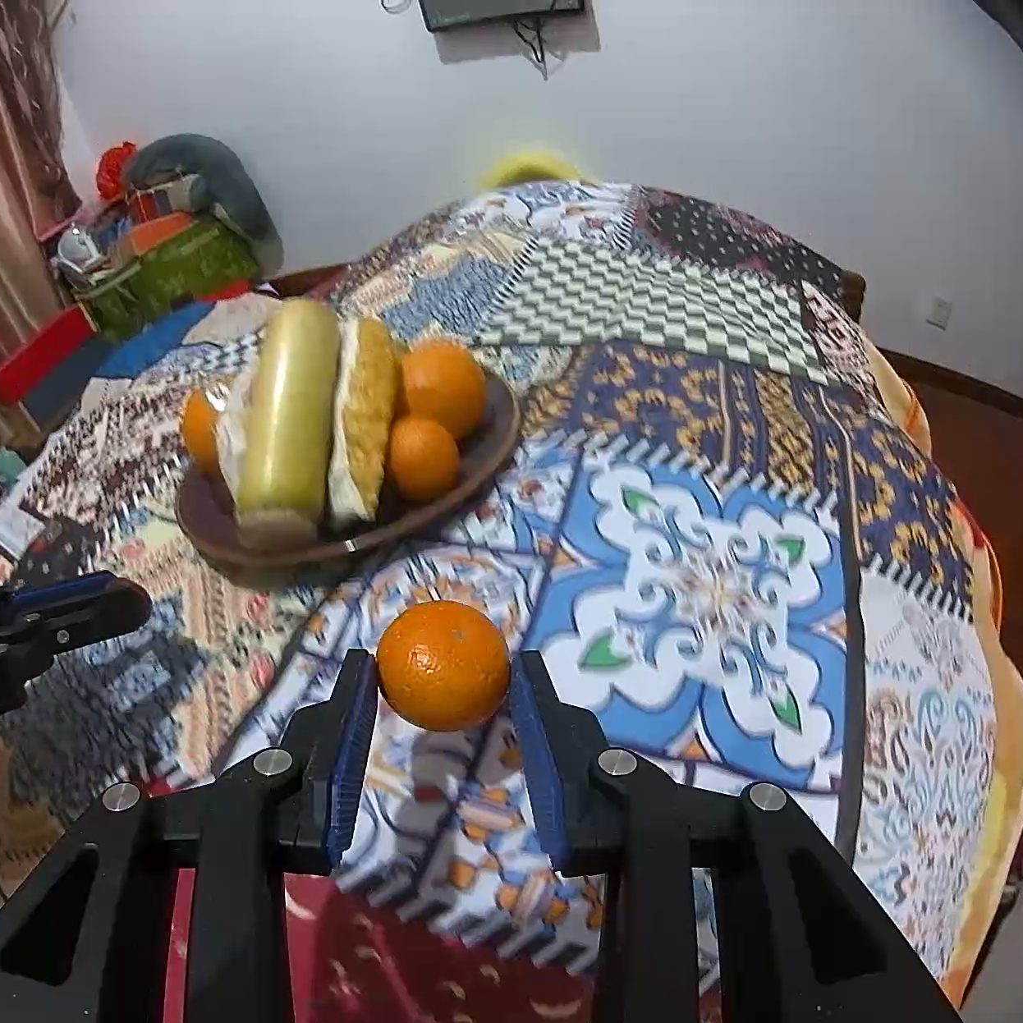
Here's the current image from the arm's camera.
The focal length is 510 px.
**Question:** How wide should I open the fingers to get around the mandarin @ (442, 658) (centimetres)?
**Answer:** Roughly 3.1 cm

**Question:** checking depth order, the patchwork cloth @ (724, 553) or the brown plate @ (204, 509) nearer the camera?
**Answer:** The patchwork cloth

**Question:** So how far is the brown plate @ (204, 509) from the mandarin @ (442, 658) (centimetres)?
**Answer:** Roughly 19.4 cm

